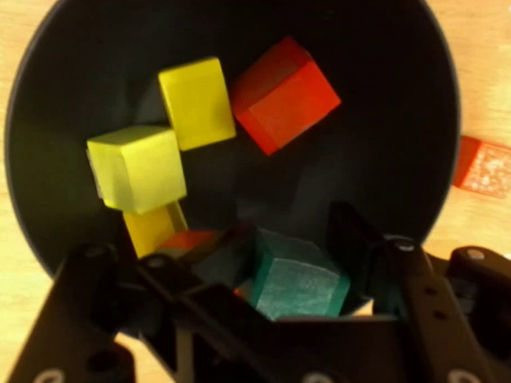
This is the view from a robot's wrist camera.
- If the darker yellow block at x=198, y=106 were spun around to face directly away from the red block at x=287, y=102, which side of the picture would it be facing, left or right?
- Left.
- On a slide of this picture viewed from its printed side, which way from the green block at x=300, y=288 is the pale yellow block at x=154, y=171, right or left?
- Left.
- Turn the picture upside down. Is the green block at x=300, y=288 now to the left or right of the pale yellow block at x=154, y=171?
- Left.
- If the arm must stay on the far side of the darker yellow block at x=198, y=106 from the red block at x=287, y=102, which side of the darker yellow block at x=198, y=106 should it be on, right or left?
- Left.
